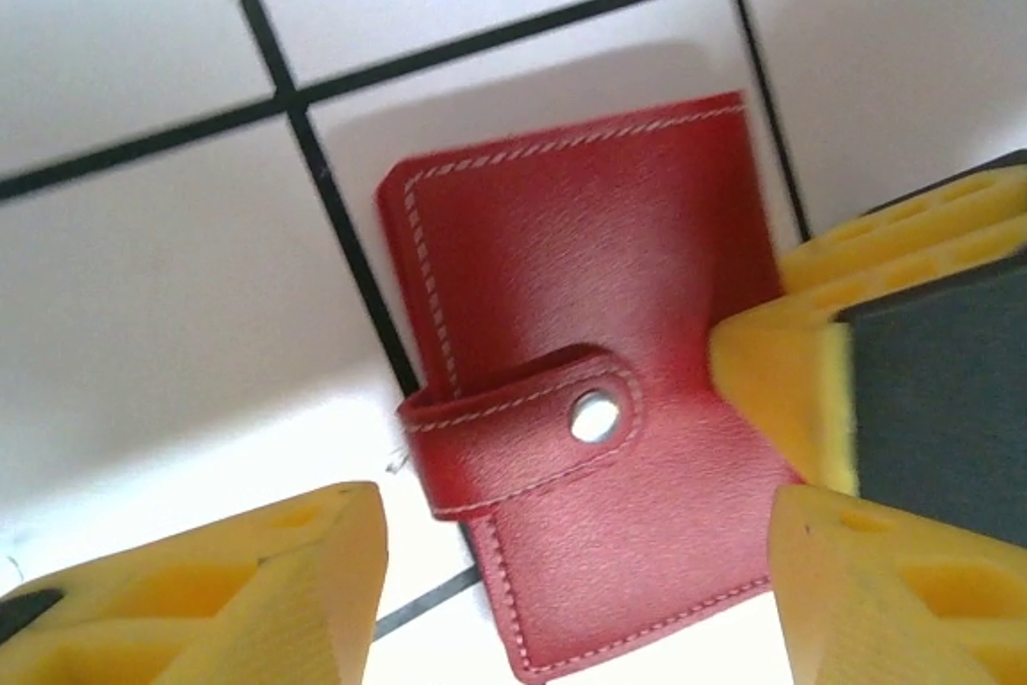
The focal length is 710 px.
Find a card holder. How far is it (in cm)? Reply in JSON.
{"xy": [571, 293], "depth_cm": 13.1}
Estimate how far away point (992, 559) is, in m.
0.069
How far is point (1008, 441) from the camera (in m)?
0.103
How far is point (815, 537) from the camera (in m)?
0.077
